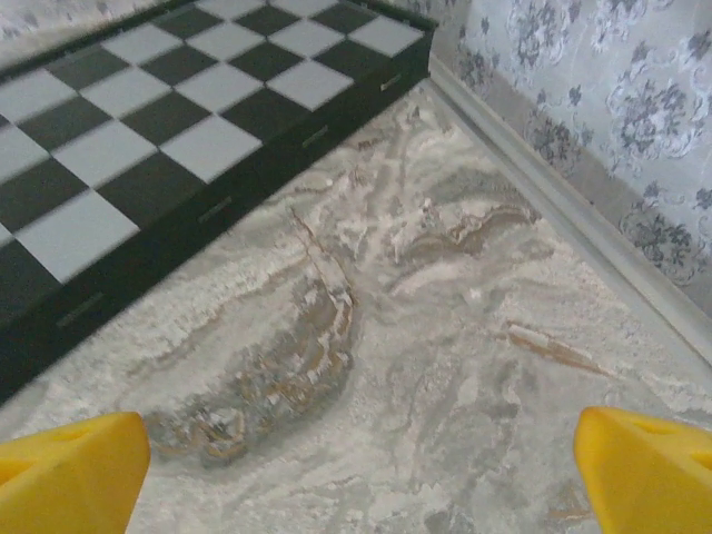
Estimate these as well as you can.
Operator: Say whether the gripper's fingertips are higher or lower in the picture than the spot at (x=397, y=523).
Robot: higher
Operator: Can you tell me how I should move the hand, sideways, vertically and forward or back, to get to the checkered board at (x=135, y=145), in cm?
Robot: left 12.2; up 3.2; forward 17.3
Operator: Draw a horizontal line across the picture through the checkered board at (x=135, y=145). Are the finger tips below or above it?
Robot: below
